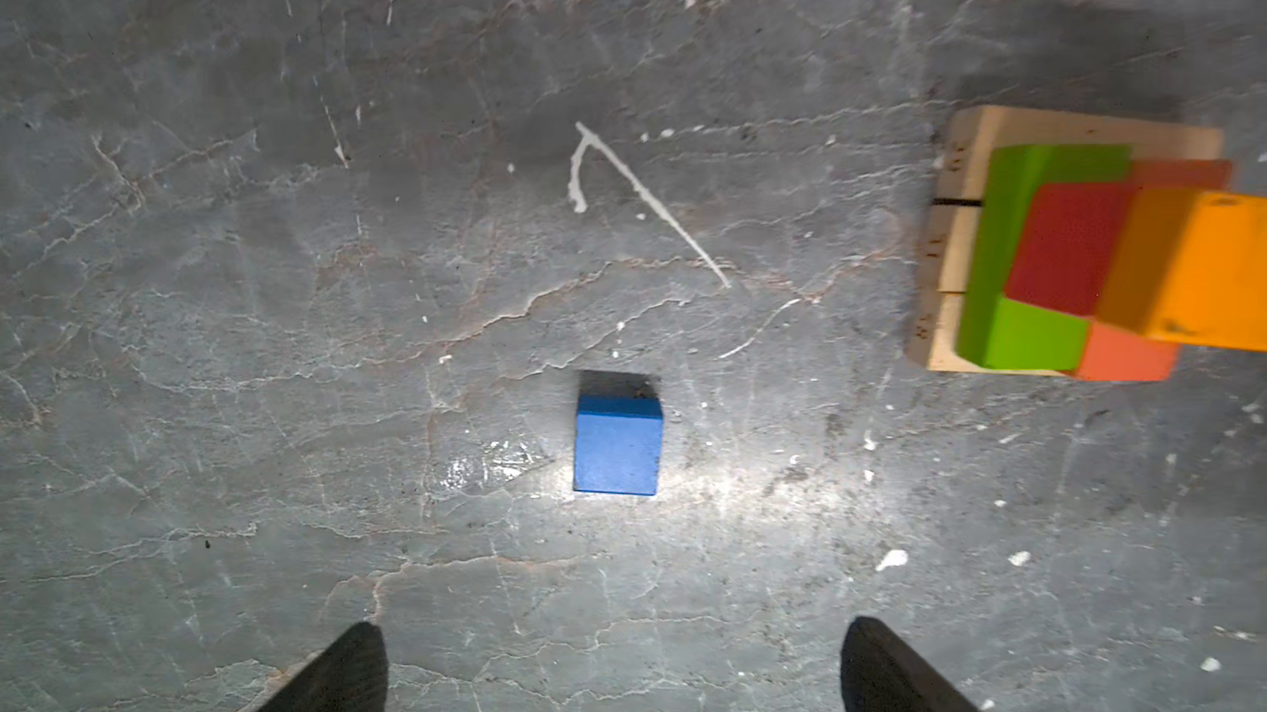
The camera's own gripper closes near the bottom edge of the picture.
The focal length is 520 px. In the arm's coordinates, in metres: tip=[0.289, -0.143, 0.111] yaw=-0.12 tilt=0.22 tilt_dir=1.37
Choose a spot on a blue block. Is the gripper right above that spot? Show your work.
Blue block: at (618, 426)
Where the gripper would land: (606, 453)
Offset right in the picture ≈ 0.004 m
Offset up in the picture ≈ 0.010 m
Picture right, in the arm's axes = (cos(yaw), sin(yaw)) = (cos(-0.12), sin(-0.12)) = (0.993, -0.120)
Picture up, in the arm's axes = (-sin(yaw), cos(yaw)) = (0.120, 0.993)
Move = offset right × picture right + offset up × picture up = 0.004 × (0.993, -0.120) + 0.010 × (0.120, 0.993) = (0.005, 0.009) m
Goal = tip + move = (0.289, -0.143) + (0.005, 0.009) = (0.294, -0.134) m
Distance to move = √(0.005² + 0.009²) = 0.010 m
Lined up (within 0.02 m)? 0.010 < 0.02, so yes
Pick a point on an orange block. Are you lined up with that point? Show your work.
Orange block: at (1229, 272)
Where the gripper would land: (606, 453)
Offset right in the picture ≈ 0.124 m
Offset up in the picture ≈ 0.062 m
Picture right, in the arm's axes = (cos(yaw), sin(yaw)) = (cos(-0.12), sin(-0.12)) = (0.993, -0.120)
Picture up, in the arm's axes = (-sin(yaw), cos(yaw)) = (0.120, 0.993)
Move = offset right × picture right + offset up × picture up = 0.124 × (0.993, -0.120) + 0.062 × (0.120, 0.993) = (0.131, 0.047) m
Goal = tip + move = (0.289, -0.143) + (0.131, 0.047) = (0.420, -0.096) m
Distance to move = √(0.131² + 0.047²) = 0.139 m
Lined up (within 0.02 m)? 0.139 ≥ 0.02, so no
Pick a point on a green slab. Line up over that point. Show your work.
Green slab: at (1013, 335)
Where the gripper would land: (606, 453)
Offset right in the picture ≈ 0.121 m
Offset up in the picture ≈ 0.040 m
Picture right, in the arm's axes = (cos(yaw), sin(yaw)) = (cos(-0.12), sin(-0.12)) = (0.993, -0.120)
Picture up, in the arm's axes = (-sin(yaw), cos(yaw)) = (0.120, 0.993)
Move = offset right × picture right + offset up × picture up = 0.121 × (0.993, -0.120) + 0.040 × (0.120, 0.993) = (0.125, 0.025) m
Goal = tip + move = (0.289, -0.143) + (0.125, 0.025) = (0.414, -0.118) m
Distance to move = √(0.125² + 0.025²) = 0.127 m
Already lined up (within 0.02 m)? 0.127 ≥ 0.02, so no
